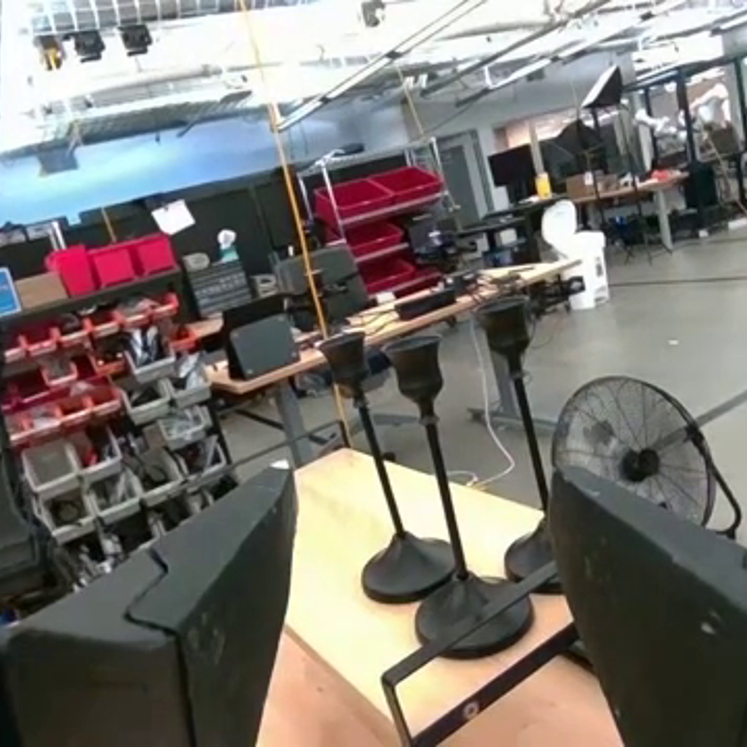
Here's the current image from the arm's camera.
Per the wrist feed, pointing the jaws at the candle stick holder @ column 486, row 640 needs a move down.
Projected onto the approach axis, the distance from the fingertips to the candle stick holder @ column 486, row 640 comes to eight inches.
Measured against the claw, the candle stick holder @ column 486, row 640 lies right.
